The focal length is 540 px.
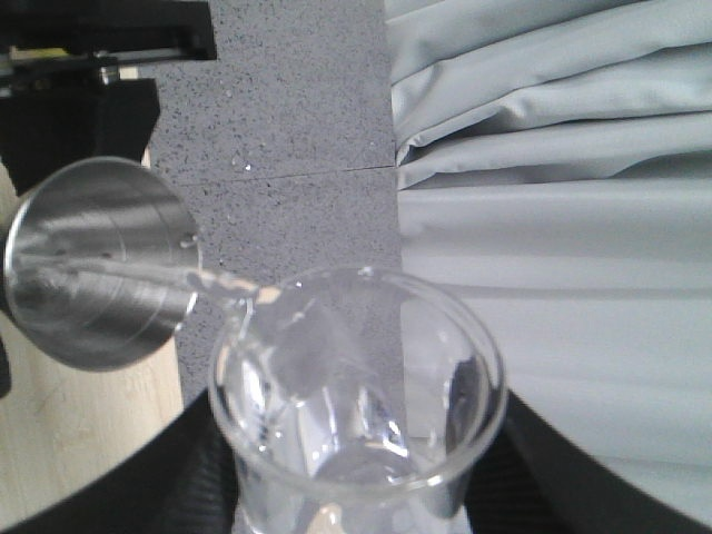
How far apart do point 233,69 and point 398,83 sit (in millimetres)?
248

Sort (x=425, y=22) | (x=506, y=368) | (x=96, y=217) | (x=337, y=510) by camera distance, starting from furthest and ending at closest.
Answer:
(x=506, y=368) > (x=425, y=22) > (x=96, y=217) > (x=337, y=510)

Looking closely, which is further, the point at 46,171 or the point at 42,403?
the point at 42,403

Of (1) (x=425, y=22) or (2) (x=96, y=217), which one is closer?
(2) (x=96, y=217)

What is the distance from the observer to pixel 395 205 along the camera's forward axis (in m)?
0.596

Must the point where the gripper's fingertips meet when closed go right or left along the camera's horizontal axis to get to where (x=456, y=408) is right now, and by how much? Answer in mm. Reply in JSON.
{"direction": "right", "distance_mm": 19}

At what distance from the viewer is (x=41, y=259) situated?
120 millimetres

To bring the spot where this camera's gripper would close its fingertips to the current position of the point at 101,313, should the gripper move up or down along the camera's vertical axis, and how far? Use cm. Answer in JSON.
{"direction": "up", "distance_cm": 1.8}

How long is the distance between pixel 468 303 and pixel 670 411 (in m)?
0.217

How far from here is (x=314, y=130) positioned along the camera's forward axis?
1.524 feet

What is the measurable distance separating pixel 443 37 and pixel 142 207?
481 mm

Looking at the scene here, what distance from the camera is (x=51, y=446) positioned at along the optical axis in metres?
0.259

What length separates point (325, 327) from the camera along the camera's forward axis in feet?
0.372

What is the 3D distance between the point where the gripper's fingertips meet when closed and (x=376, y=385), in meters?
0.010

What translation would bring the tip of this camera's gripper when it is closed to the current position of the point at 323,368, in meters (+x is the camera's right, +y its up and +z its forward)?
(-0.009, 0.007, 0.002)

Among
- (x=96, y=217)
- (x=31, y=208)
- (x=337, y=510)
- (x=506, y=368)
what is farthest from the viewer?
(x=506, y=368)

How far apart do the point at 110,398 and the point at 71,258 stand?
18.7 centimetres

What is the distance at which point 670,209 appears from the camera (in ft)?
1.528

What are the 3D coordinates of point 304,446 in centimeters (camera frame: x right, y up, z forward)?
(-1.3, -4.4, 12.6)

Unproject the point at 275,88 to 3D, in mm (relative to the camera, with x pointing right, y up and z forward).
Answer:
(-66, 128, 421)

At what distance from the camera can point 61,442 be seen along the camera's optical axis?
0.865ft

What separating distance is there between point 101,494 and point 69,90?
0.102 m

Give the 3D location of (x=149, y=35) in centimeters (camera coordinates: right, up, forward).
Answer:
(-6.3, 6.5, 16.3)

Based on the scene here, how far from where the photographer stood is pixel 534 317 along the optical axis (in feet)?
1.912

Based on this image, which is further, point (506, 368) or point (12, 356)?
point (506, 368)

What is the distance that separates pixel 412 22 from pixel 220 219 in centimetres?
31.3

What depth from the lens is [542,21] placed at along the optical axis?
1.646 ft
